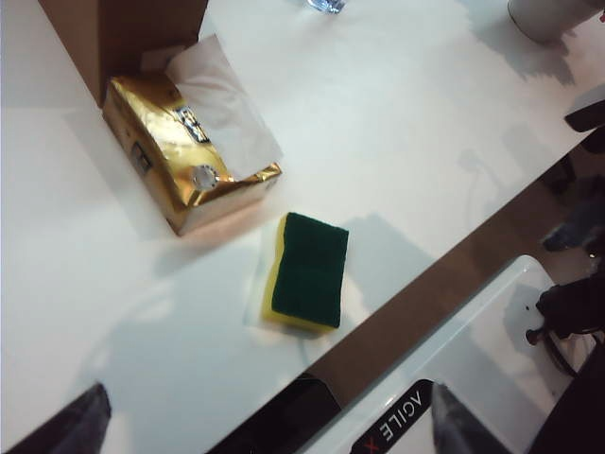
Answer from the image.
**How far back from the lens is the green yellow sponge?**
15.6 inches.

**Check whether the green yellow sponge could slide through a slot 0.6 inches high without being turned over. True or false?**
False.

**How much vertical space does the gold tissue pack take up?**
2.5 inches.

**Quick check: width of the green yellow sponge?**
2.7 inches.

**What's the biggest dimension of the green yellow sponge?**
4.1 inches.

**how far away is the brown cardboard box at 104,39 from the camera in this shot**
13.0 inches.

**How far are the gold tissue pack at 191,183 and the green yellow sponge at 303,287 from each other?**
5.4 inches.

